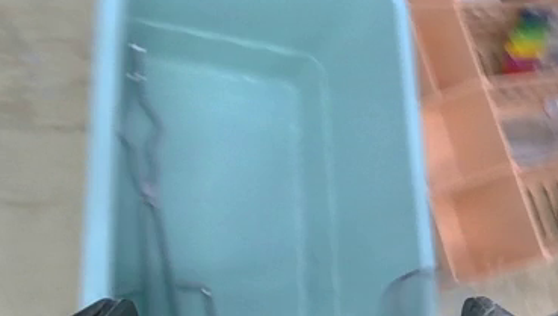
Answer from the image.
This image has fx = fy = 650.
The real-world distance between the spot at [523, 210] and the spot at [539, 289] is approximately 0.136 m.
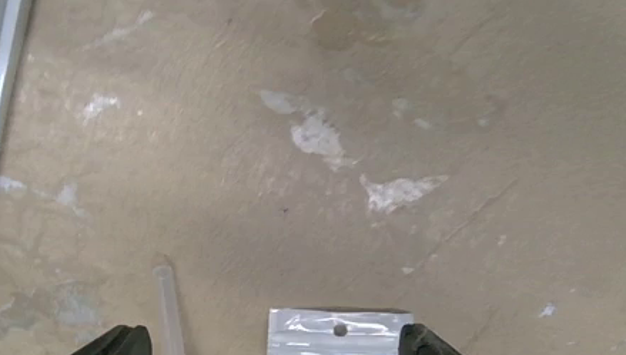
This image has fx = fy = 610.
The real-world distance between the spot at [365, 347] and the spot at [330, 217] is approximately 0.062 m.
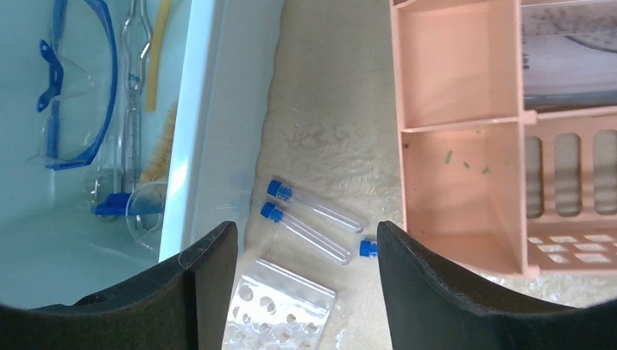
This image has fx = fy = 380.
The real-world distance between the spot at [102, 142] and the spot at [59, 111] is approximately 0.040 m.
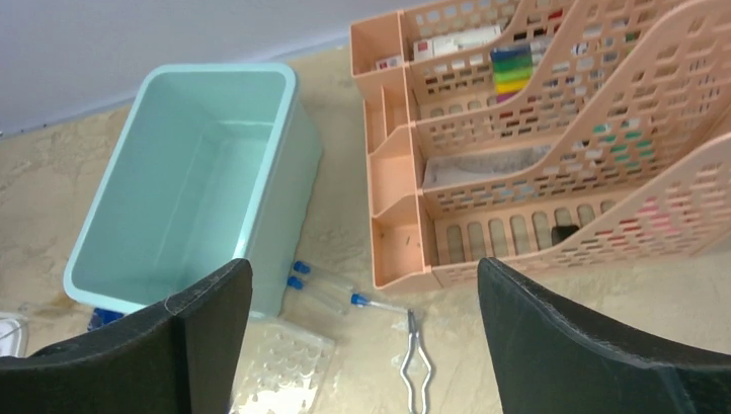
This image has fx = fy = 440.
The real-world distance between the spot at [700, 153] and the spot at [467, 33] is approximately 0.382 m.
